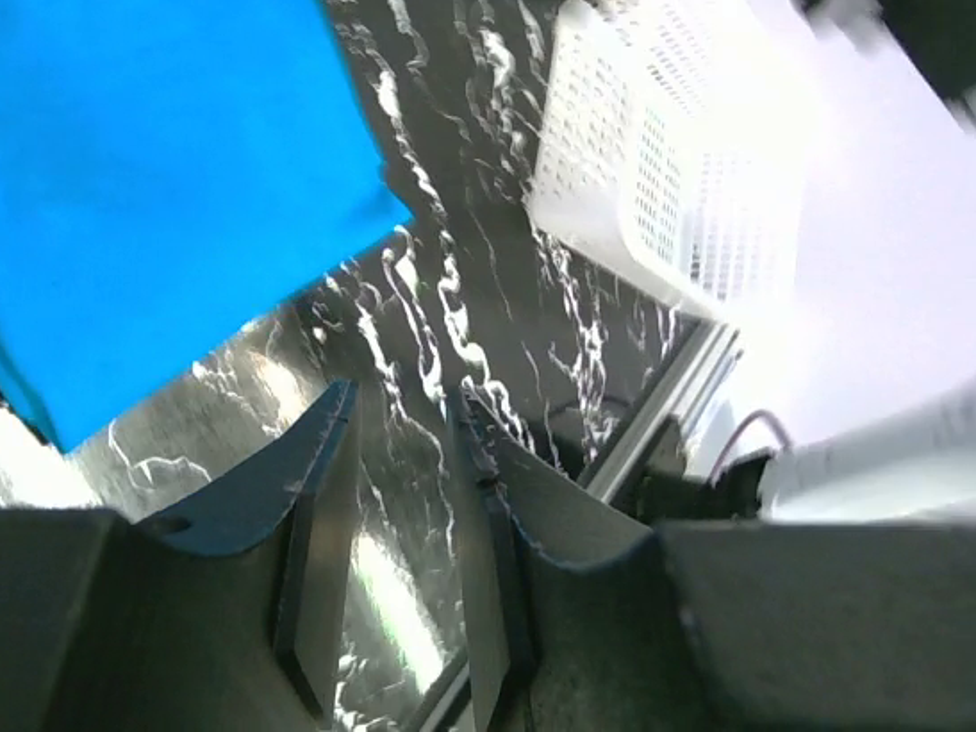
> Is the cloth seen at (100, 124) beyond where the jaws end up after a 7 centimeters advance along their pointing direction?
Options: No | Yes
Yes
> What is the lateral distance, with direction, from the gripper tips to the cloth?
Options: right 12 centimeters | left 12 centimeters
left 12 centimeters
